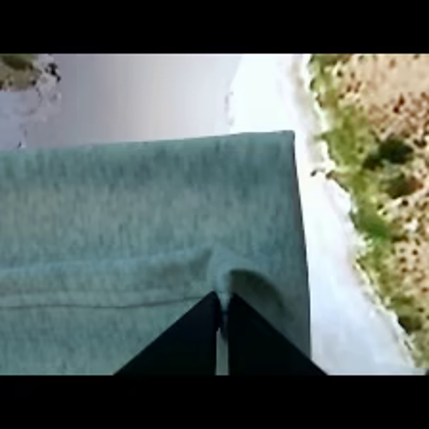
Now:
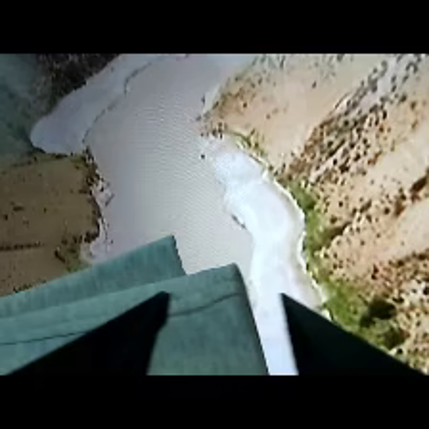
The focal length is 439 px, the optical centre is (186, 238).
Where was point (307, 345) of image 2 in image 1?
on the gripper
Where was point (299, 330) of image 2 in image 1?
on the gripper
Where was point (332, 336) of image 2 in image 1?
on the gripper
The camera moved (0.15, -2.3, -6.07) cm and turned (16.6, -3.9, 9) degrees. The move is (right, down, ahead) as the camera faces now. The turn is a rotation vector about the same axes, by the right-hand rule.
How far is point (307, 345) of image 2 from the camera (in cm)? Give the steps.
Match in image 1: it moves with the camera, so can't triangulate
Depth by eye ≈ 13.3 cm
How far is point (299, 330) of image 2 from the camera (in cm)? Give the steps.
Match in image 1: it moves with the camera, so can't triangulate
Depth by eye ≈ 14.0 cm
